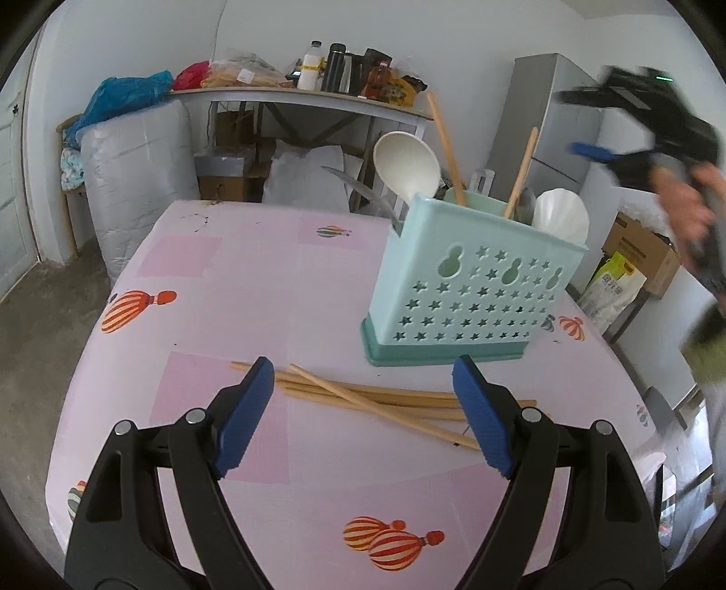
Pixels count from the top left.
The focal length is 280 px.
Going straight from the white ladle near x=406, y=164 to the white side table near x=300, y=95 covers 88.8 cm.
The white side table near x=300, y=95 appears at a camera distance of 79.8 cm.
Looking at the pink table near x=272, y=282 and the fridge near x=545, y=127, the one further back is the fridge.
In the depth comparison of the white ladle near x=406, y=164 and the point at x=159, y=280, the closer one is the white ladle near x=406, y=164.
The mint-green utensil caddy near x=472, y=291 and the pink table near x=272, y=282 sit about 19.7 cm from each other.
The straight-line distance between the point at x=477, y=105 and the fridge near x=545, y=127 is 65.9 cm.
